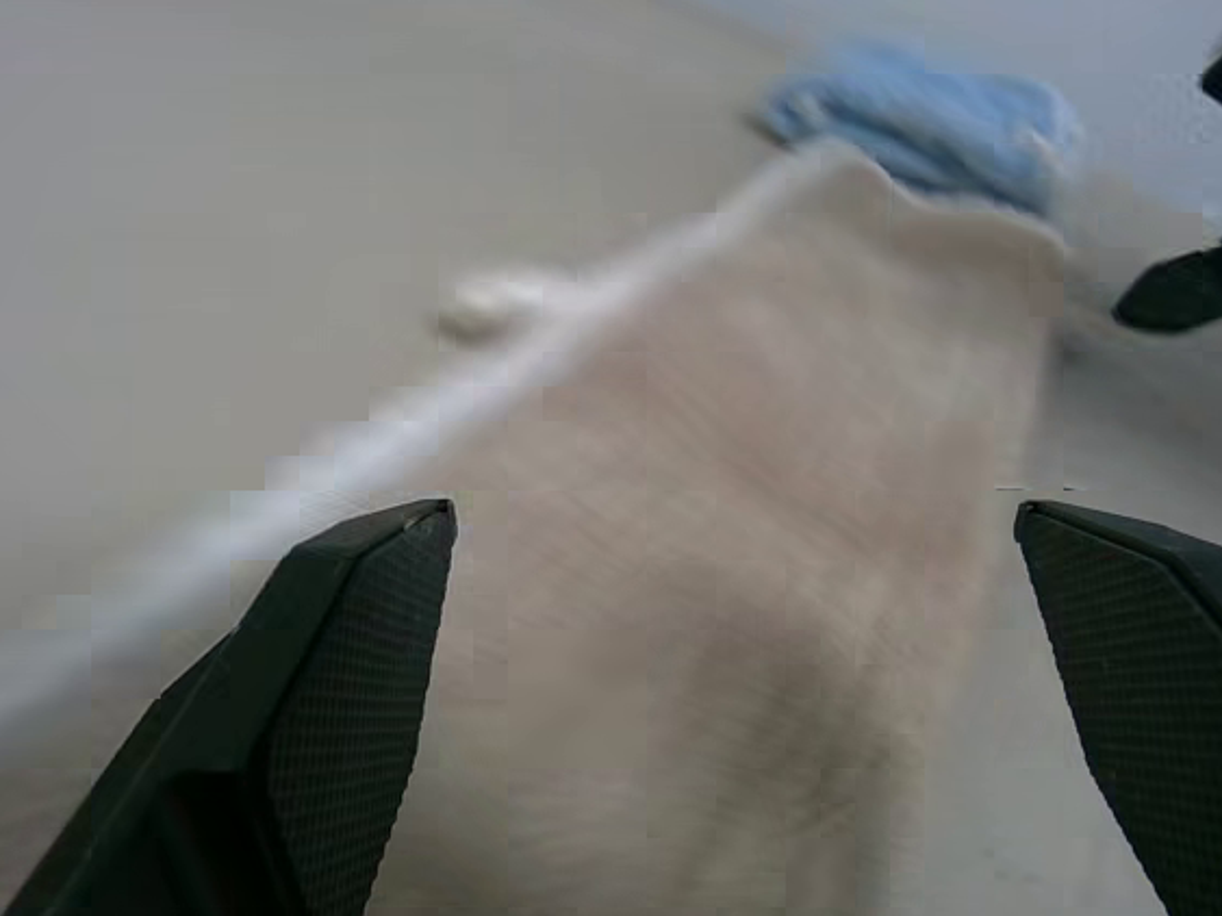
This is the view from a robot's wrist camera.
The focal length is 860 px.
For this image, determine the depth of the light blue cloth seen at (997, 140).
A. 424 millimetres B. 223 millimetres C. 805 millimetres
A. 424 millimetres
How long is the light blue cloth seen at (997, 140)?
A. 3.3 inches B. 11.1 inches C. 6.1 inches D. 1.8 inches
C. 6.1 inches
